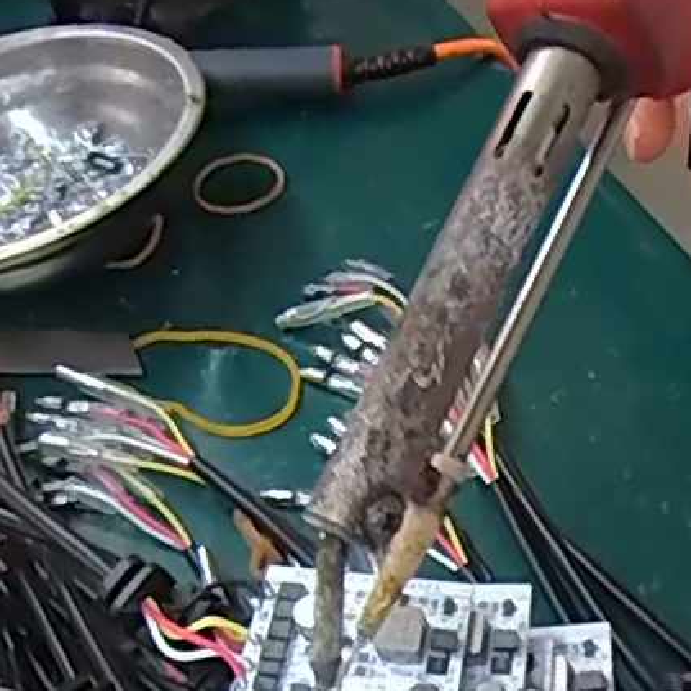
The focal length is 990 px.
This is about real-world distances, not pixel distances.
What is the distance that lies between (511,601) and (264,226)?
0.185 m

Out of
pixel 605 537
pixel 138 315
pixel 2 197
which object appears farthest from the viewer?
pixel 2 197

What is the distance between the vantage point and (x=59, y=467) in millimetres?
267

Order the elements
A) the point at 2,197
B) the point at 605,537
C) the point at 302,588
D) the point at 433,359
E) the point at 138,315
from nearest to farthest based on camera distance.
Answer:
the point at 433,359, the point at 302,588, the point at 605,537, the point at 138,315, the point at 2,197

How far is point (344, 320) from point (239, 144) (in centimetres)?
10.9

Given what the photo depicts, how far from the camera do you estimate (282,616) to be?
7.24 inches

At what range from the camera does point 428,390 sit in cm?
14.6

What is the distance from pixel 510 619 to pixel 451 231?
7.6 centimetres

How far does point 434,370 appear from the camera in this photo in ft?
0.481

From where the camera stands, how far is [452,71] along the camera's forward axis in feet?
1.279

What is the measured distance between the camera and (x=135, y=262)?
32.3 centimetres

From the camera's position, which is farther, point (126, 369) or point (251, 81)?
point (251, 81)

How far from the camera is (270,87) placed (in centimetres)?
37.2

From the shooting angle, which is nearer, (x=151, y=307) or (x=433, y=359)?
(x=433, y=359)

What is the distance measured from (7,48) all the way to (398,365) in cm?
27.6

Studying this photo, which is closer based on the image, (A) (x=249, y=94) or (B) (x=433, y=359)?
(B) (x=433, y=359)

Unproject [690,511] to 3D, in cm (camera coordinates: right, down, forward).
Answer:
(8.5, 4.1, 24.2)

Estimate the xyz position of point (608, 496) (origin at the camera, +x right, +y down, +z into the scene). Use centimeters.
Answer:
(6.5, 3.8, 24.5)

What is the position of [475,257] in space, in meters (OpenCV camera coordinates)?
(0.020, -0.013, 0.150)

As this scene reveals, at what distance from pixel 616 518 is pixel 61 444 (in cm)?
14.3

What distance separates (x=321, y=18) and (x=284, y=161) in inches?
6.29

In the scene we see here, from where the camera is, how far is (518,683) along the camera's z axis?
17.4 centimetres

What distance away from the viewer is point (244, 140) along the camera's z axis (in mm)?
368
